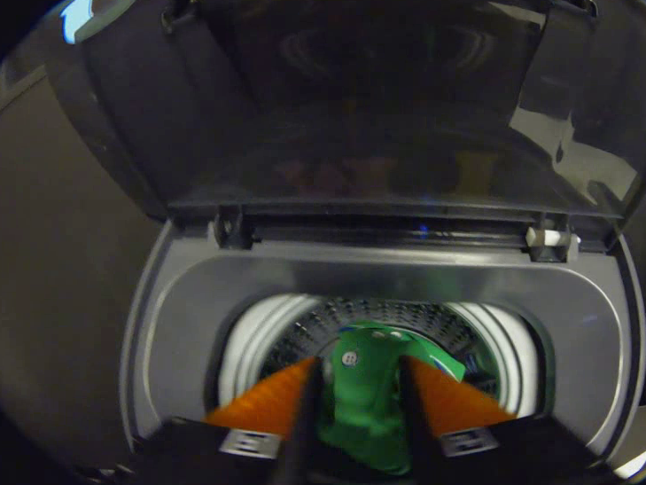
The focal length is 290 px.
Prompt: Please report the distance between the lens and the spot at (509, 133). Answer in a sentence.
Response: The range from the camera to the spot at (509, 133) is 13.4 cm.

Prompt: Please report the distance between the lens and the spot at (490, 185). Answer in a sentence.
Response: The range from the camera to the spot at (490, 185) is 17.0 cm.

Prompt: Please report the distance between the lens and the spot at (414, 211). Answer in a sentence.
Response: The range from the camera to the spot at (414, 211) is 20.7 cm.

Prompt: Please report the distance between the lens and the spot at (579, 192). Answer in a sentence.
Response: The range from the camera to the spot at (579, 192) is 14.7 cm.

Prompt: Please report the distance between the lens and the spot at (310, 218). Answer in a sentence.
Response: The range from the camera to the spot at (310, 218) is 23.5 cm.

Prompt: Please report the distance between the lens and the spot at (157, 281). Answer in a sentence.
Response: The range from the camera to the spot at (157, 281) is 23.8 cm.

